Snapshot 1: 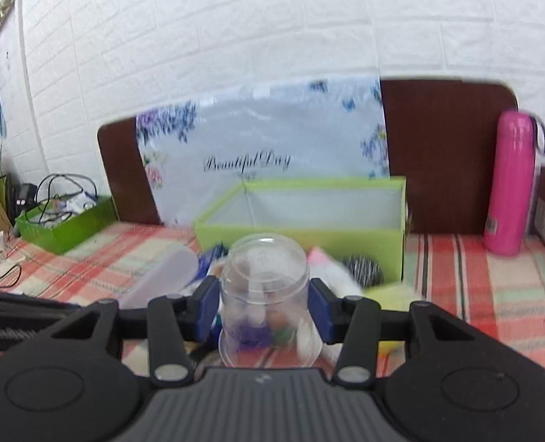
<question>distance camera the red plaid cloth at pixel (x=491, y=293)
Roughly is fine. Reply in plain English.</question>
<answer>303 millimetres or so.</answer>
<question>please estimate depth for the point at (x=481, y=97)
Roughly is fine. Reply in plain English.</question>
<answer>345 millimetres, roughly.</answer>
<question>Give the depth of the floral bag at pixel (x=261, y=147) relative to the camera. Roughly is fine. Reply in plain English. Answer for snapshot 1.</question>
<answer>Roughly 508 millimetres.</answer>
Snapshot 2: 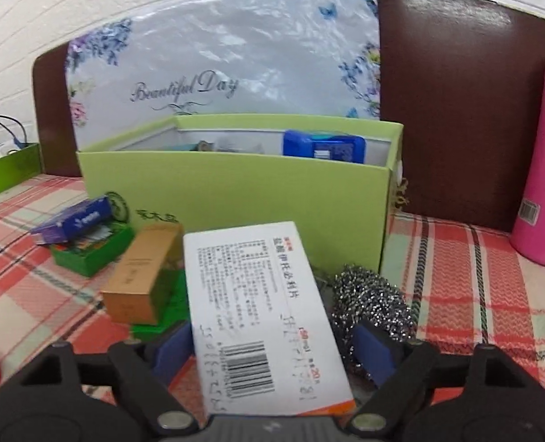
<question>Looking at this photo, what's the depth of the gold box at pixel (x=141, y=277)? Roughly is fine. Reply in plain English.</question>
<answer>173 millimetres, roughly.</answer>
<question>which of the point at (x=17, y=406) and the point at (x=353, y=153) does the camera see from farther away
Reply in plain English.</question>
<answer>My answer is the point at (x=353, y=153).</answer>
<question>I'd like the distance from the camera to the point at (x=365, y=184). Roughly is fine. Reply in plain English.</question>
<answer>182 millimetres, roughly.</answer>
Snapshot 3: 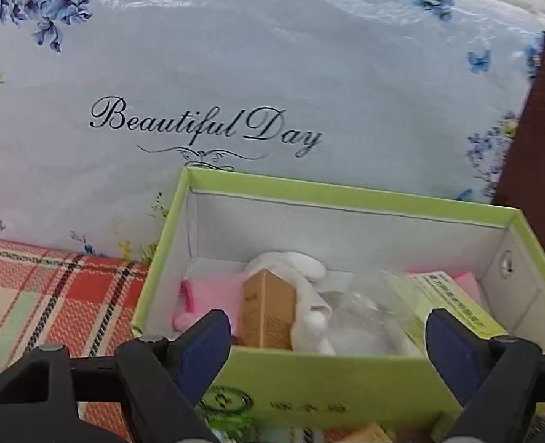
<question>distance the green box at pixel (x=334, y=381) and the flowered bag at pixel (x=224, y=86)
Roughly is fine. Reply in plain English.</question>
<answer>I'd say 205 millimetres.</answer>
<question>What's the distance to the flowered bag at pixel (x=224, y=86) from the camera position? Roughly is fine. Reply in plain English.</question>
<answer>It's roughly 307 millimetres from the lens.</answer>
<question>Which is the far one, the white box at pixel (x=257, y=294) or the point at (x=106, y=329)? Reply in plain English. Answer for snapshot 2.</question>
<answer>Farther: the point at (x=106, y=329)</answer>
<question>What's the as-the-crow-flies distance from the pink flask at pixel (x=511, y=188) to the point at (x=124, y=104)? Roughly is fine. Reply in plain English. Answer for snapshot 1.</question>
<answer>They're about 743 millimetres apart.</answer>
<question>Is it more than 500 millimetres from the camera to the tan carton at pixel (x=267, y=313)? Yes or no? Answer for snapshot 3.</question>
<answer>no</answer>
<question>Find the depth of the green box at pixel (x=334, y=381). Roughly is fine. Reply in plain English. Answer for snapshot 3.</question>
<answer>I'd estimate 234 millimetres.</answer>
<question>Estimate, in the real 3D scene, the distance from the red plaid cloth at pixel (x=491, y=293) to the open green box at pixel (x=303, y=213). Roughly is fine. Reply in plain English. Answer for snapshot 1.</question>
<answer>They're about 325 millimetres apart.</answer>
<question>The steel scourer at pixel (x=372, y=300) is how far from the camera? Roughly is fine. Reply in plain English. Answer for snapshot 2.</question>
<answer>It's roughly 163 millimetres from the lens.</answer>
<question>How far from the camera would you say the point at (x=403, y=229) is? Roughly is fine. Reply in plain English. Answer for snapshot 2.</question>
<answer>Roughly 295 millimetres from the viewpoint.</answer>
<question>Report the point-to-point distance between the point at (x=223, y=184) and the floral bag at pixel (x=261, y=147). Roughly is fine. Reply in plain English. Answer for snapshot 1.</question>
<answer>I get 109 millimetres.</answer>
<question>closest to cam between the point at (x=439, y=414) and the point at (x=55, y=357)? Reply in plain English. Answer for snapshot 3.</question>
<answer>I'd say the point at (x=55, y=357).</answer>
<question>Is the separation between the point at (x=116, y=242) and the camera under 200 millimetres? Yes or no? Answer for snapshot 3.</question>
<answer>no</answer>
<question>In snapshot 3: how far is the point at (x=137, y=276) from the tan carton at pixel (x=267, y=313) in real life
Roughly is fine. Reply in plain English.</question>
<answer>Straight line: 136 millimetres.</answer>
